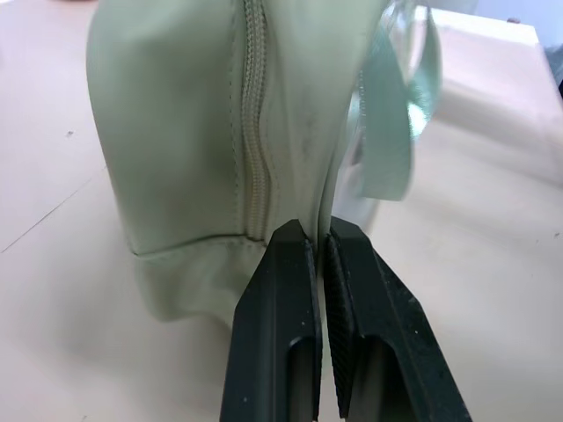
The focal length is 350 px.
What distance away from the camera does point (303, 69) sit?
0.08 meters

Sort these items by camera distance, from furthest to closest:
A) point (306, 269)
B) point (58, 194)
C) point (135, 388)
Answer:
point (58, 194)
point (135, 388)
point (306, 269)

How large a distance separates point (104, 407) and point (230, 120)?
0.14 meters

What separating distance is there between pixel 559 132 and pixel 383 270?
0.43m

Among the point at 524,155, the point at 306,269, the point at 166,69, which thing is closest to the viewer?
the point at 306,269

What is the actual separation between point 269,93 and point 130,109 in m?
0.04

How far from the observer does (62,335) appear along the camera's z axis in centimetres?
17.1

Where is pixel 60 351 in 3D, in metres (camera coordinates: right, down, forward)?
(-0.108, 0.068, 0.166)

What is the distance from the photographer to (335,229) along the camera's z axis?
3.09 inches

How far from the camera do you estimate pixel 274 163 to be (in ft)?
0.33

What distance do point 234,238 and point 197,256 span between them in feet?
0.05

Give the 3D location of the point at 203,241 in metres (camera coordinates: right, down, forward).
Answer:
(-0.027, 0.010, 0.121)

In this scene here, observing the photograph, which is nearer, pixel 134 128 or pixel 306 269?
pixel 306 269

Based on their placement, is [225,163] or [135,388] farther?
[135,388]

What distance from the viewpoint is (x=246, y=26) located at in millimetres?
86

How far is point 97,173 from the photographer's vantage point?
252 millimetres

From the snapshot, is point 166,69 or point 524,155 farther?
point 524,155

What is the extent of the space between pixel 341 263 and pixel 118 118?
0.224ft

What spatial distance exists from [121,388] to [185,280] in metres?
0.07

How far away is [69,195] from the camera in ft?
0.77

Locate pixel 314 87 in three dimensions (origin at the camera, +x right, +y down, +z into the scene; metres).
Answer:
(0.007, -0.027, 0.076)

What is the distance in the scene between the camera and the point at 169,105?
9.2 cm

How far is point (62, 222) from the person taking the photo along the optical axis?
8.65 inches
